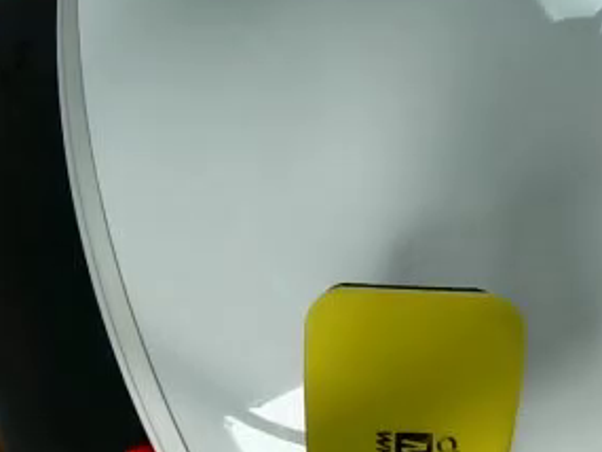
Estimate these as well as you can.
Tell me how far into the scene point (x=220, y=313) sits, measured from the camera.
A. 0.18m B. 0.09m

A.

Tell me how far into the scene point (x=132, y=347) sits, measured from the camera.
A. 0.13m B. 0.09m C. 0.19m

C.

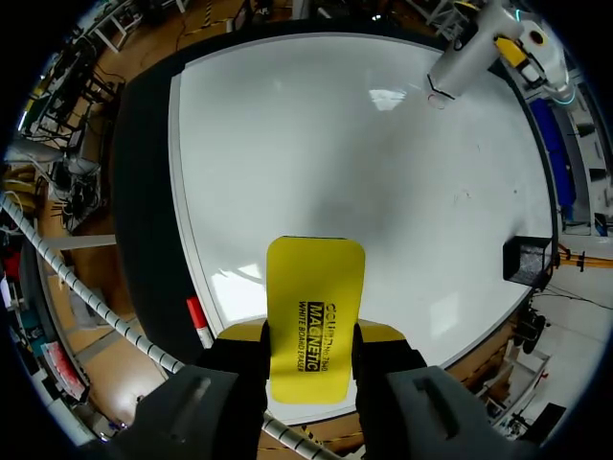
Tell me how far into the scene the yellow eraser located at (x=315, y=307) sits, measured from the camera.
A. 0.09m B. 0.05m

A.

Tell me how far into the scene point (x=455, y=202) sits, measured from the camera.
A. 2.09m B. 0.22m C. 0.47m D. 0.99m

B.

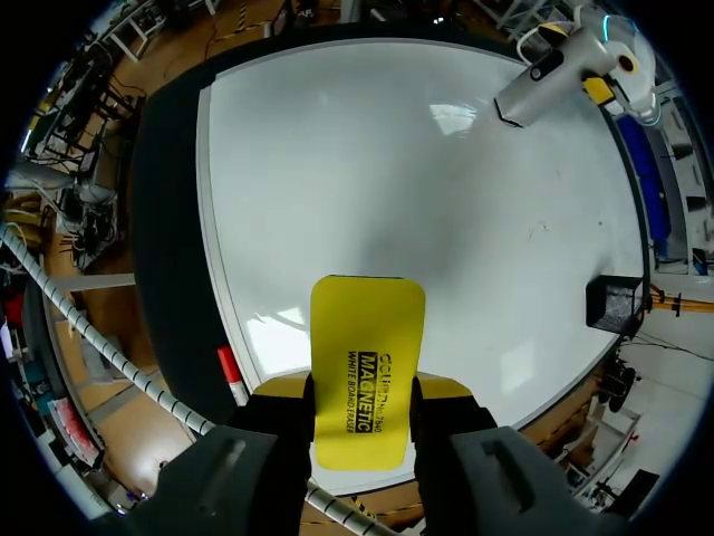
Tell me how far into the scene the yellow eraser located at (x=366, y=362) sits, measured from the camera.
A. 0.05m B. 0.27m C. 0.09m D. 0.16m

C.

Tell me how far into the scene point (x=392, y=255) sits, measured from the camera.
A. 0.21m B. 0.14m C. 0.30m D. 0.10m

A.

